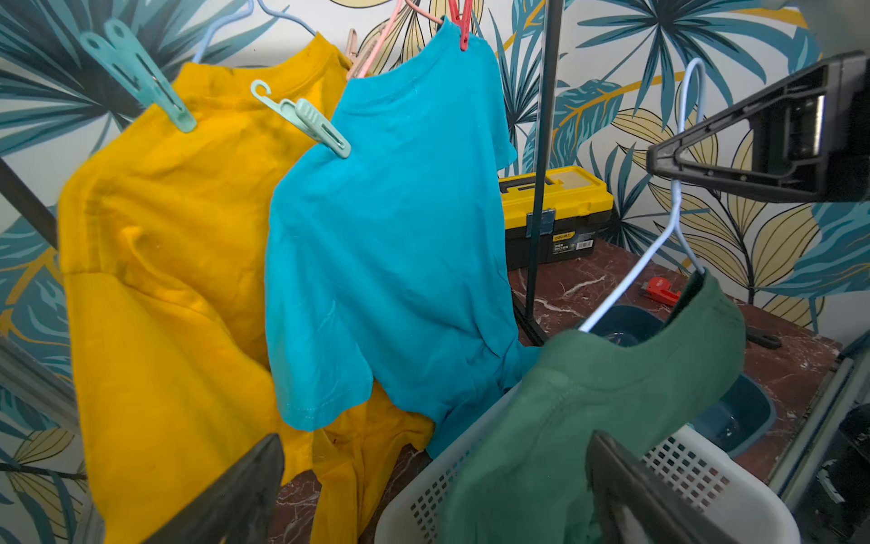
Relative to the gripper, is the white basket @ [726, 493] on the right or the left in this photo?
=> Right
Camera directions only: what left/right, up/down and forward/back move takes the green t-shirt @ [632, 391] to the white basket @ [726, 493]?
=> 199mm to the right, 159mm down, 149mm forward
